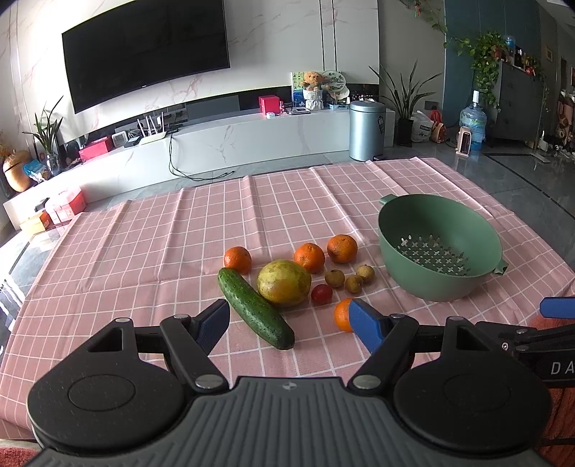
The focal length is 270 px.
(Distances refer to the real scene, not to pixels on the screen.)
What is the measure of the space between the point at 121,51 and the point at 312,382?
6.683ft

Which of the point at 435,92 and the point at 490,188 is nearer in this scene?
the point at 490,188

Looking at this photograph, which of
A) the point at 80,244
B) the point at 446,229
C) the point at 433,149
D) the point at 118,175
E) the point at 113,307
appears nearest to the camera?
the point at 113,307

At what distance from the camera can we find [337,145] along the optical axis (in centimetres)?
184.4

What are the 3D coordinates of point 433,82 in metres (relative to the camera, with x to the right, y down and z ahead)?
(1.342, -1.452, 1.890)

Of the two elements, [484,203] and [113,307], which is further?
[484,203]

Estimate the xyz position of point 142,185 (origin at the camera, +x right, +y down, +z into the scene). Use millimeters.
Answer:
(-1029, -387, 1664)

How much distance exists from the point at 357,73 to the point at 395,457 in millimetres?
2253

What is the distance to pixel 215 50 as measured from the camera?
1.377 meters

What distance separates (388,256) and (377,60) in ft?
6.896

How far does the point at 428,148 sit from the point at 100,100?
257.1 centimetres

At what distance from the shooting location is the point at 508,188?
55.23 inches

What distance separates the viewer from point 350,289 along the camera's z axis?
35.0 centimetres

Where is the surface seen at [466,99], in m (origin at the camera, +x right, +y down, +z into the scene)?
(1.825, -1.442, 2.010)

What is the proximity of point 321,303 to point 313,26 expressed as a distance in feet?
6.508

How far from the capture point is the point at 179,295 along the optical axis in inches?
14.65

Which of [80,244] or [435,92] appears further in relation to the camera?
[435,92]

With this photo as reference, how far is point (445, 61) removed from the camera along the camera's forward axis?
5.735 feet

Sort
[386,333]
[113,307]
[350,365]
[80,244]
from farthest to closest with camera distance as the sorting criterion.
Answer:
[80,244], [113,307], [350,365], [386,333]

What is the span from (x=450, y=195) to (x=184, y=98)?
1800 millimetres

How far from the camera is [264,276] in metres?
0.329

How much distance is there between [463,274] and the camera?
35.9 cm

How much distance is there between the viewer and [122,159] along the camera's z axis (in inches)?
59.55
